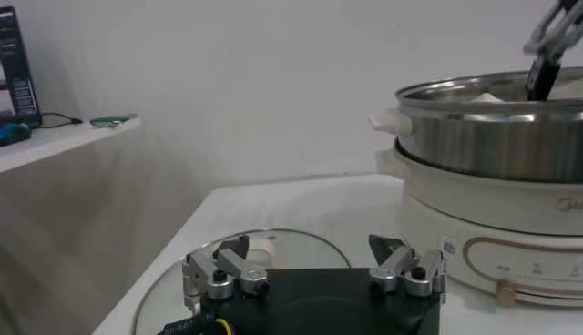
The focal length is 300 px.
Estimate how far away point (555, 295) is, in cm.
29.5
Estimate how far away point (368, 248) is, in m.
0.455
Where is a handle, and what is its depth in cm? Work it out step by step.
Pixel: (392, 121)
Opposite edges: (370, 121), (412, 121)
Size in pixels = 412 - 370 = 42 px
Actual size ≈ 5.2 cm
Depth = focal length × actual size / size in pixels = 300 × 5.2 / 42 = 37.1 cm
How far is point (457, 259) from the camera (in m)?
0.340
